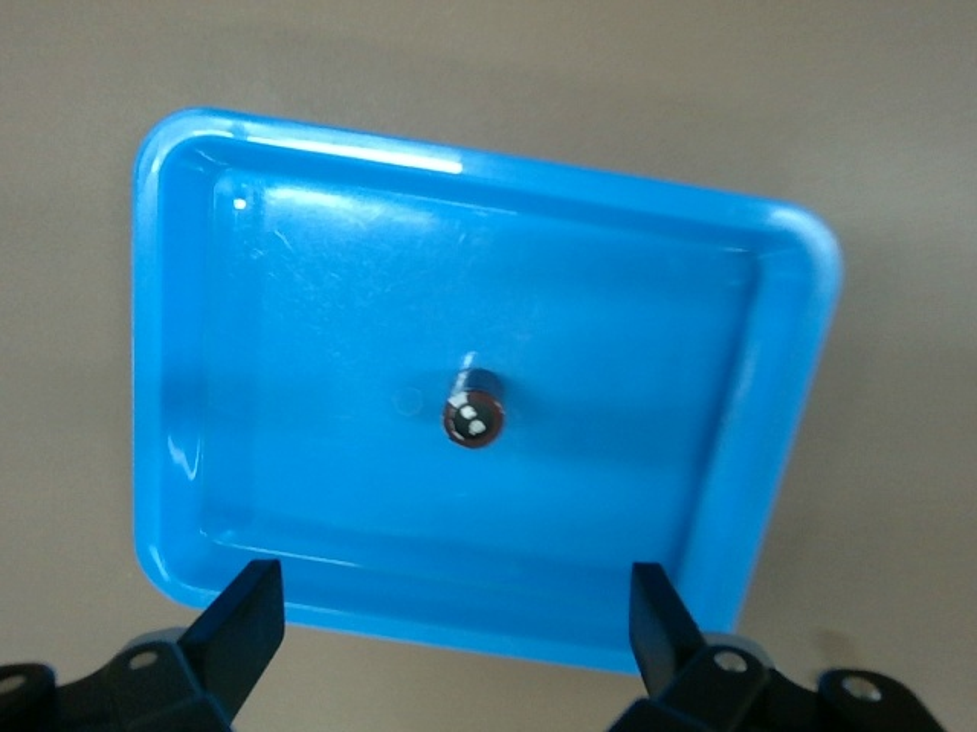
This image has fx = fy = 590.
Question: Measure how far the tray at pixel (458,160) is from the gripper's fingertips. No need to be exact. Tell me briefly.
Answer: approx 19 centimetres

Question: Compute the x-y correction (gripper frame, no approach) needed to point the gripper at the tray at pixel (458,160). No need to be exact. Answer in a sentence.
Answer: Go 1 centimetre left and 15 centimetres up.

